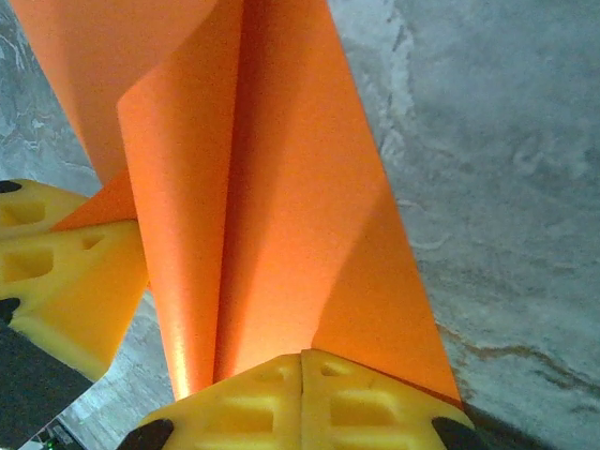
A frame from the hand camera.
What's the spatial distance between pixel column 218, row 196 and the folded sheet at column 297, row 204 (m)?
About 0.017 m, straight-line.

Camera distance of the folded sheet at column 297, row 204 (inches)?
Estimated at 3.0 in.

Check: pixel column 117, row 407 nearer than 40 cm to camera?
Yes.

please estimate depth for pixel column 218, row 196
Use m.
0.083 m, roughly.

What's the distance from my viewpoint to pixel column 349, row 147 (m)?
That's 0.065 m.

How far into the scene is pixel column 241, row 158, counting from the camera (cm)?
About 8.1 cm.

